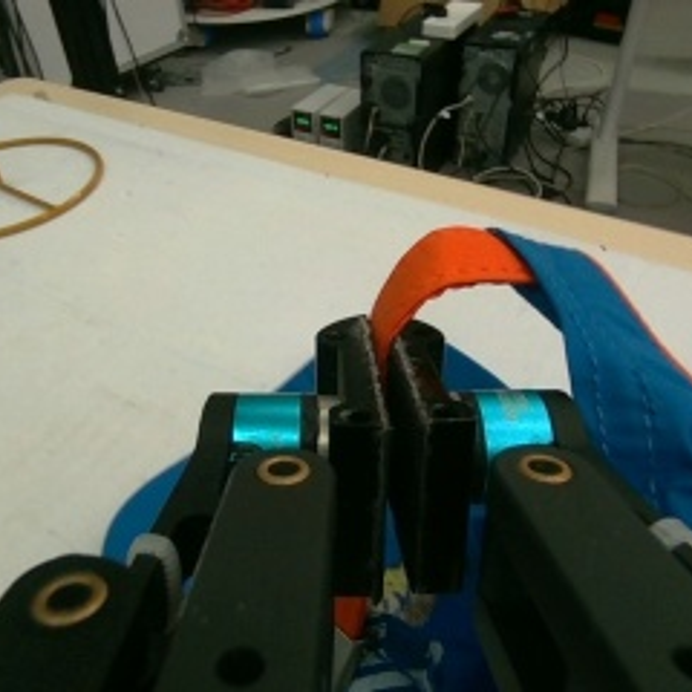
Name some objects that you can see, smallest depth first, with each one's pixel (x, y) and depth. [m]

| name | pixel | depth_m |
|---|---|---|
| black computer tower | [405, 82] | 1.521 |
| black computer tower | [503, 59] | 1.553 |
| white power supply box | [341, 122] | 1.759 |

